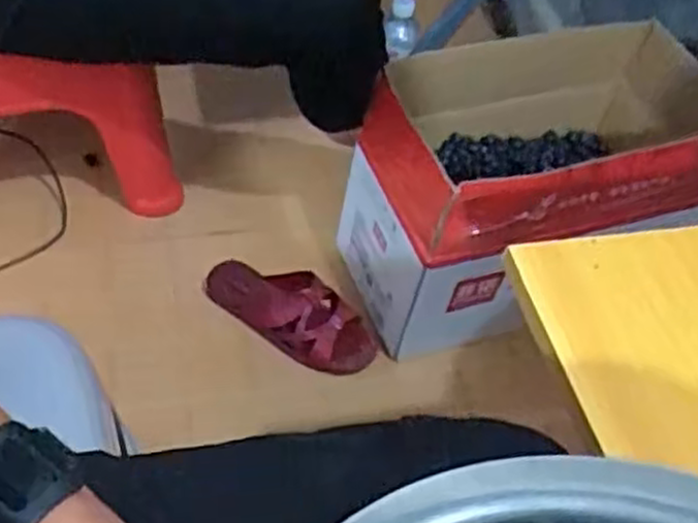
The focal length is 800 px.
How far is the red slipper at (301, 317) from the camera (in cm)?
100.5
